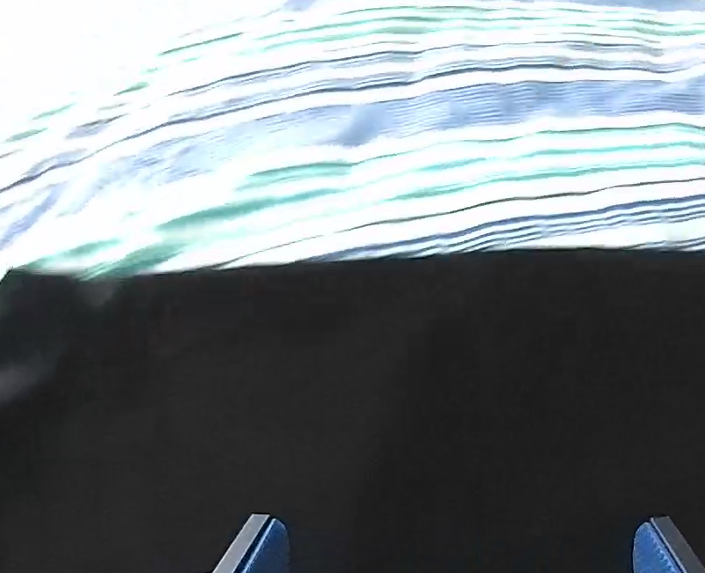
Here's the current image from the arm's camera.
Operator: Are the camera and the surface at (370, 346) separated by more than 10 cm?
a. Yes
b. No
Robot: a.
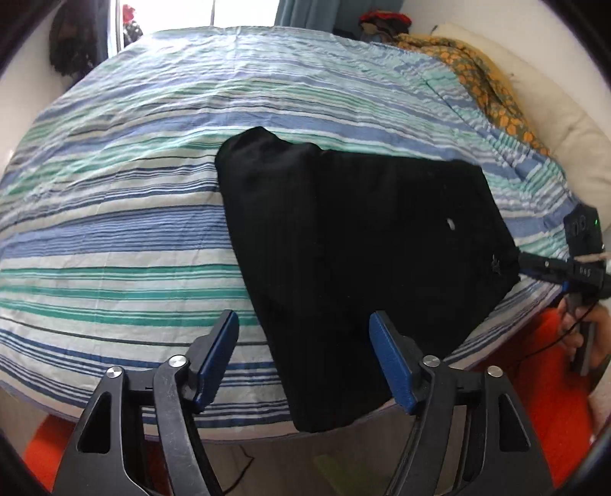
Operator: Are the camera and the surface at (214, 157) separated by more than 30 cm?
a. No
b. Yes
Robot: a.
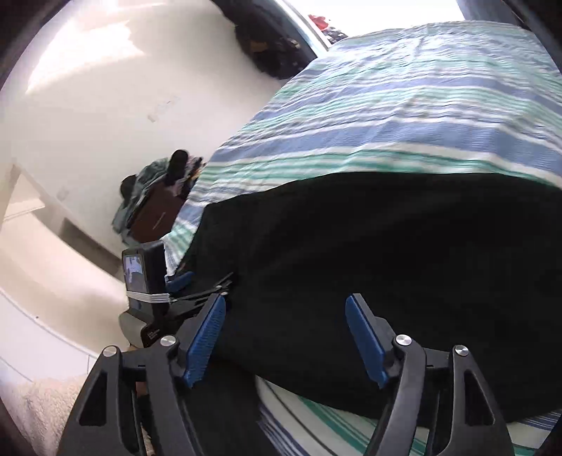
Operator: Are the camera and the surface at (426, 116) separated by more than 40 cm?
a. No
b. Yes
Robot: a.
